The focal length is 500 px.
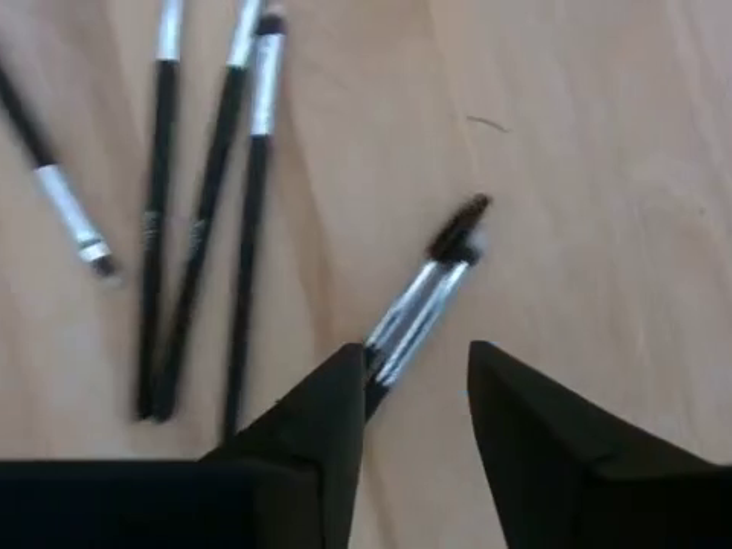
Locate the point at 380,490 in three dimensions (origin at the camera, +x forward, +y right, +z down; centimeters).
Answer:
(13.7, 0.4, 6.0)

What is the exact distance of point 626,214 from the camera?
0.138 m

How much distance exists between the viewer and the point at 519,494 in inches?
3.04

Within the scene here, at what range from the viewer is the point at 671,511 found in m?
0.044

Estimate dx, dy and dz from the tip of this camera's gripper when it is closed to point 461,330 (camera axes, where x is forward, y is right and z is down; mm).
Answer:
(29, 16, -4)

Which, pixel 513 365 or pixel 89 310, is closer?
pixel 513 365

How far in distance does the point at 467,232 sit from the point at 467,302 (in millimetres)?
19

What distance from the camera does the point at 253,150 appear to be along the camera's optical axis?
5.48 inches

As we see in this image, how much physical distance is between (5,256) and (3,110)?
0.042 m

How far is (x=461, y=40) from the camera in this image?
0.460 feet

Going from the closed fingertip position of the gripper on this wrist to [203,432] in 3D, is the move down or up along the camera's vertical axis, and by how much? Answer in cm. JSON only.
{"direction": "down", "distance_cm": 2.5}

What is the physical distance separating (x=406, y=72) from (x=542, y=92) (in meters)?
0.039

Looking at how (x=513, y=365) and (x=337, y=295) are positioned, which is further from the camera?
(x=337, y=295)

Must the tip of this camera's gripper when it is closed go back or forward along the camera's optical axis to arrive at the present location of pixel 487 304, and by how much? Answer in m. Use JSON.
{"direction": "forward", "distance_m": 0.029}

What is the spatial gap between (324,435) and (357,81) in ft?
0.350

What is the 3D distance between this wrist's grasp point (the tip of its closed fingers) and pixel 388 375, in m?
0.029

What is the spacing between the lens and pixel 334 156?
0.140m

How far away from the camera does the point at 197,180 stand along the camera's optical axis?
0.140 m

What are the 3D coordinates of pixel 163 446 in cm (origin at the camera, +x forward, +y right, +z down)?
(13.8, -5.7, 4.8)

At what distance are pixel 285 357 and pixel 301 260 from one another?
0.028m

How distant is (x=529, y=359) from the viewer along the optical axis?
0.137 metres

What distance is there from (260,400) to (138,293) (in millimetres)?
46

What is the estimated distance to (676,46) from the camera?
0.457 ft

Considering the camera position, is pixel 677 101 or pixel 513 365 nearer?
pixel 513 365

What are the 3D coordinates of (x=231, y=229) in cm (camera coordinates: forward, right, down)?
(13.9, -3.8, -1.3)
